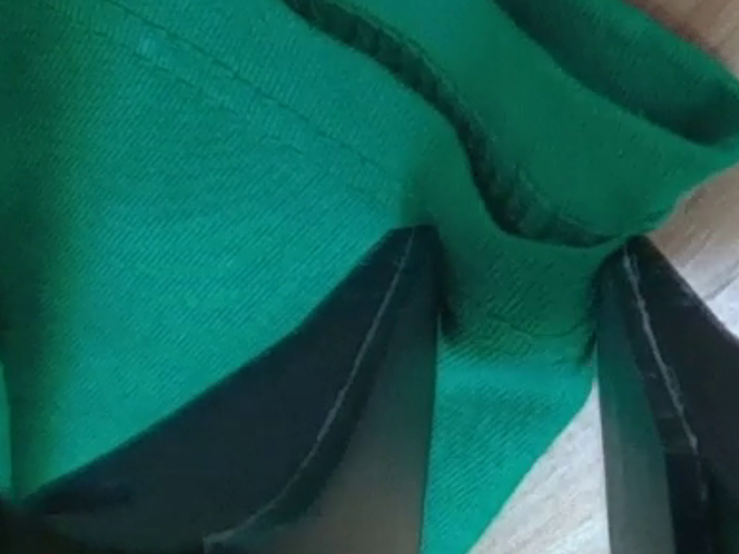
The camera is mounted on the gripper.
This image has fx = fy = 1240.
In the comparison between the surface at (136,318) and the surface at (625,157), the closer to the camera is the surface at (625,157).
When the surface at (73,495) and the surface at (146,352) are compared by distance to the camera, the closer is the surface at (73,495).
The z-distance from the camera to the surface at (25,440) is 205 mm.
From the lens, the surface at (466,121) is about 140 mm away.
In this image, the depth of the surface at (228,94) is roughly 153 mm.
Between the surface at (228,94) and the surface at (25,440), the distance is 79 mm.
